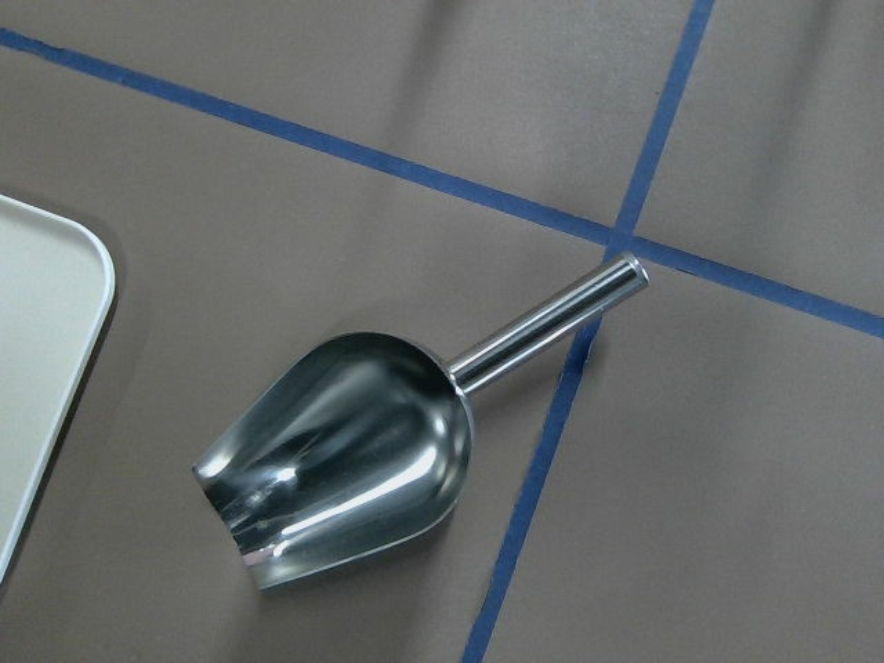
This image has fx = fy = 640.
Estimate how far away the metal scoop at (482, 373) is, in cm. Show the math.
Actual size ≈ 23.9 cm
Edge pixels: (225, 523), (646, 279)
Size in the image = √((646 − 225)² + (523 − 279)²) = 487 px
Depth = focal length × actual size ÷ size in the image = 640 × 23.9 ÷ 487 = 31.4 cm
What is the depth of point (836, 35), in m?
0.33
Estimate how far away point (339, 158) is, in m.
0.34
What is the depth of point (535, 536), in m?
0.32
